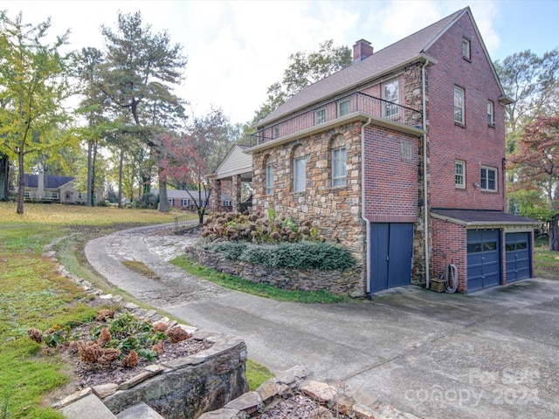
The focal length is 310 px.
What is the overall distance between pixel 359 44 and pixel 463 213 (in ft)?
35.1

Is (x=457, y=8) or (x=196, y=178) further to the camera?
(x=196, y=178)

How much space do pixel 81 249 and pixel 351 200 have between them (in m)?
10.5

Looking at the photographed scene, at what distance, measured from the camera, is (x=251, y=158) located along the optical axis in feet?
50.1

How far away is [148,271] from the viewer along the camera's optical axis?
10.1m

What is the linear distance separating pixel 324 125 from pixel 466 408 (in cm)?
777

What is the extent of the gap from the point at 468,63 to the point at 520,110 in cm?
2082

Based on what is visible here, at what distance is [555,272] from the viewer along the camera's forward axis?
1349 centimetres

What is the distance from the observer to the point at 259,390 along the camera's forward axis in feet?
10.4

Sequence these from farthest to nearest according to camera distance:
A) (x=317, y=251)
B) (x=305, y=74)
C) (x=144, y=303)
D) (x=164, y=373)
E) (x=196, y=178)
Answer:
(x=305, y=74), (x=196, y=178), (x=317, y=251), (x=144, y=303), (x=164, y=373)

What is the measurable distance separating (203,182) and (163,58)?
15.0m

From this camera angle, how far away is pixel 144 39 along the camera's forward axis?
2703 centimetres

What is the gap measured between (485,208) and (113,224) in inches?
819

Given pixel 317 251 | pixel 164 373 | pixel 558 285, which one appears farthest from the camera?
pixel 558 285

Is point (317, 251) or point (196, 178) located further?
point (196, 178)

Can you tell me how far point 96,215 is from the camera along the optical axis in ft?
80.2

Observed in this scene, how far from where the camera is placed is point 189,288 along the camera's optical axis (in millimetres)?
8797

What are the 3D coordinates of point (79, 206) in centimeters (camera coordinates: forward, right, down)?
(3008, -1934, -30)

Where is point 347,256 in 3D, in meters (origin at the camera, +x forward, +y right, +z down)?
(8.78, 1.92, 1.32)

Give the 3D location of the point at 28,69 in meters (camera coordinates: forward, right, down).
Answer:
(17.47, -14.13, -7.89)

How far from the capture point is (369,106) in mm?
11680

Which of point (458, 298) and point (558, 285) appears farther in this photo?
point (558, 285)

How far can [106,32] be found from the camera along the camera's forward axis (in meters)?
26.5
